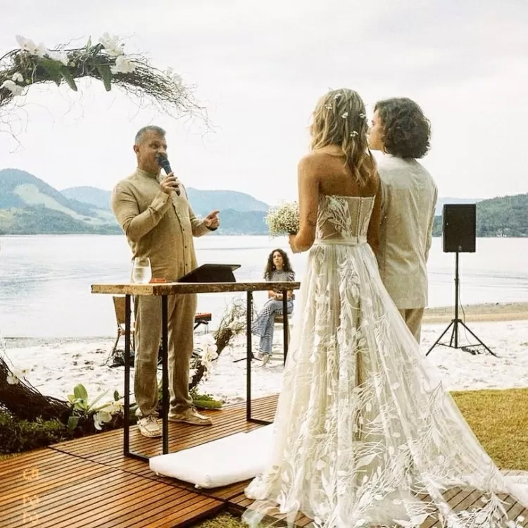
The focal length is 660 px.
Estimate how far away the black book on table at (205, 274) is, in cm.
311.5
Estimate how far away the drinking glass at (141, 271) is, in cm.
302.7
